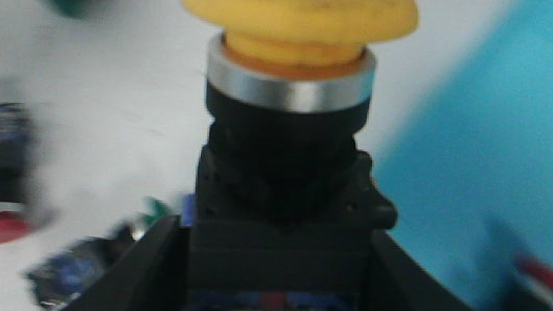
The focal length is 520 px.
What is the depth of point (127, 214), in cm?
32.0
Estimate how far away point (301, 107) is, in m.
0.085
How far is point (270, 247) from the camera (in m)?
0.096
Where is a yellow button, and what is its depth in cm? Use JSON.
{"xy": [286, 13], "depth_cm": 8.0}
